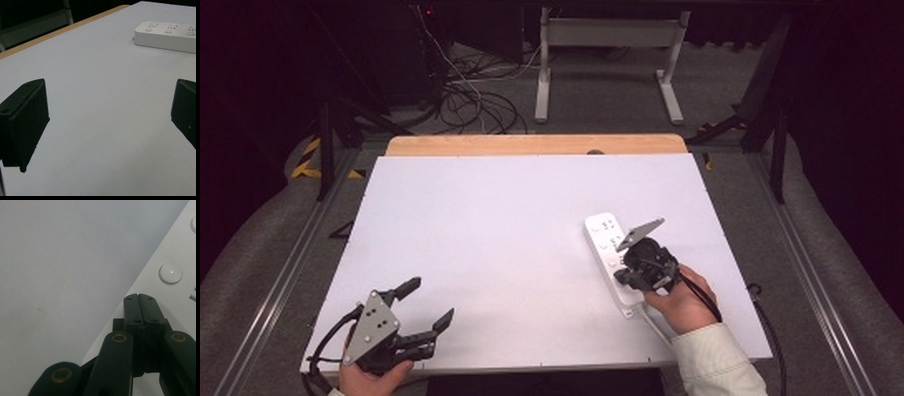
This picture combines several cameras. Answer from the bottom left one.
the round button @ (171,273) grip opening:
15 mm
the round button @ (171,273) camera range:
115 mm
